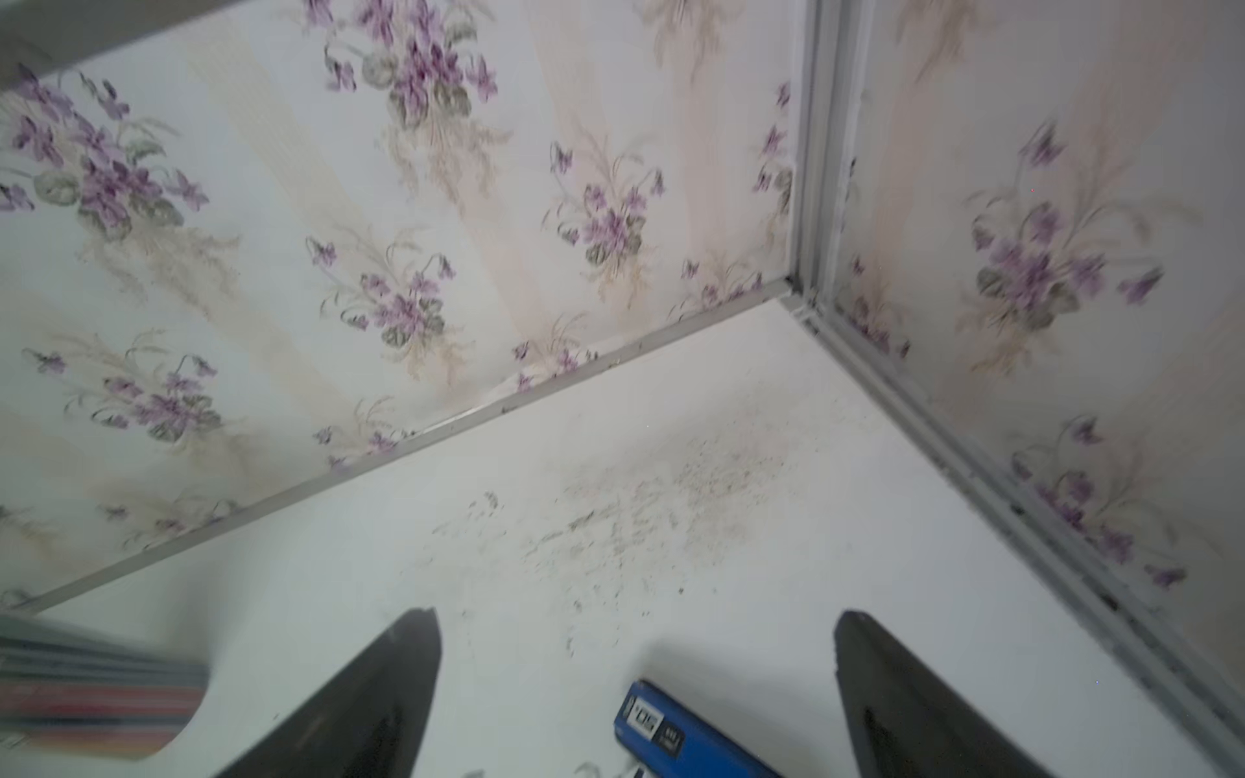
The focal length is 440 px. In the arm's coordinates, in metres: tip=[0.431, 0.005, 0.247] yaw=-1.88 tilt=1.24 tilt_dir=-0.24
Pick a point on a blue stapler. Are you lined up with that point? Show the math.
Blue stapler: pixel (673, 734)
Going straight down, the gripper lands at: (699, 770)
Gap right in the image ≈ -0.012 m
Gap up in the image ≈ 0.014 m
Image right, in the arm's axes = (cos(yaw), sin(yaw)) = (cos(-1.88), sin(-1.88)) = (-0.304, -0.953)
Image up, in the arm's axes = (-sin(yaw), cos(yaw)) = (0.953, -0.304)
Move = gap right × image right + gap up × image up = -0.012 × (-0.304, -0.953) + 0.014 × (0.953, -0.304) = (0.017, 0.007) m
Target = tip + move = (0.431, 0.005) + (0.017, 0.007) = (0.448, 0.012) m
Distance to move = √(0.017² + 0.007²) = 0.018 m
Lined up (within 0.02 m)? 0.018 < 0.02, so yes
